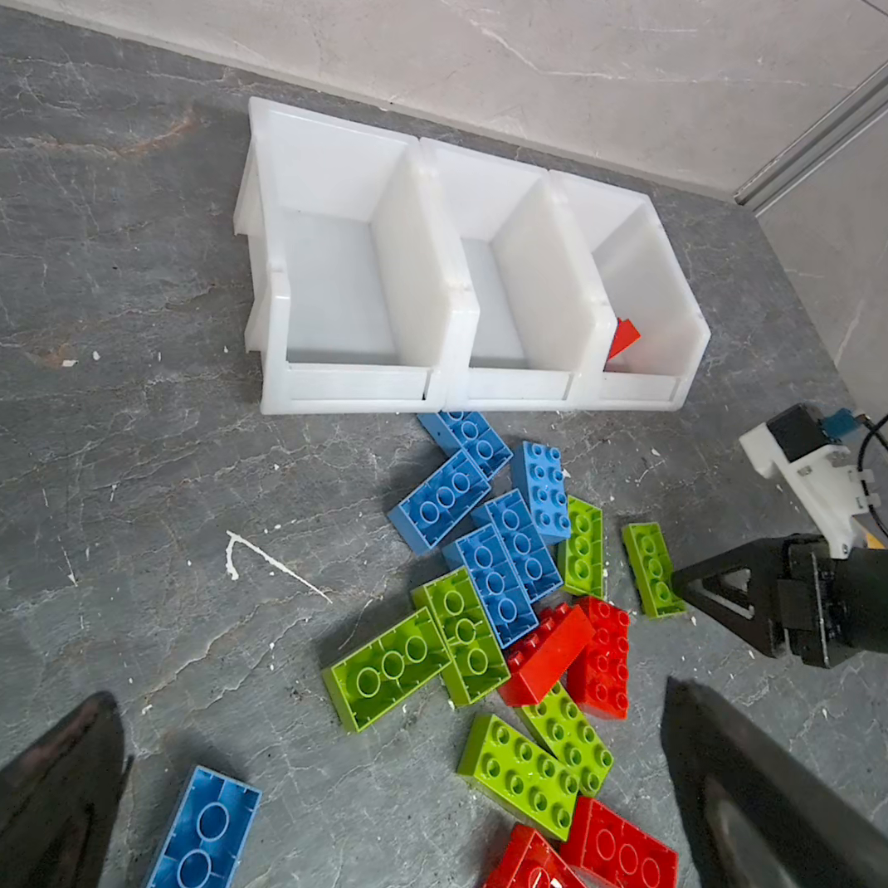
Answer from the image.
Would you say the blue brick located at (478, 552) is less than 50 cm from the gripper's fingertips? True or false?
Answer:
true
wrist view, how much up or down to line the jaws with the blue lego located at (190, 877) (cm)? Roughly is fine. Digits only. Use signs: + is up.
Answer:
-18
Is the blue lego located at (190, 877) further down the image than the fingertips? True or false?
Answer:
true
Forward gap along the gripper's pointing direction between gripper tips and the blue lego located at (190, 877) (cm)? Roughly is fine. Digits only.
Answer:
6
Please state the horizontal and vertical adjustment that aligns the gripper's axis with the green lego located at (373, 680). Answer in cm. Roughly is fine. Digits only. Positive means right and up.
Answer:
(-1, -16)
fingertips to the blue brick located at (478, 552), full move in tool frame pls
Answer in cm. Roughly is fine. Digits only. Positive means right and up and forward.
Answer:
(5, -15, 22)
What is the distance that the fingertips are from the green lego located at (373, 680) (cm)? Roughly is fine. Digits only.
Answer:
22
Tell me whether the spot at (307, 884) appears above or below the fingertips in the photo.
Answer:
below
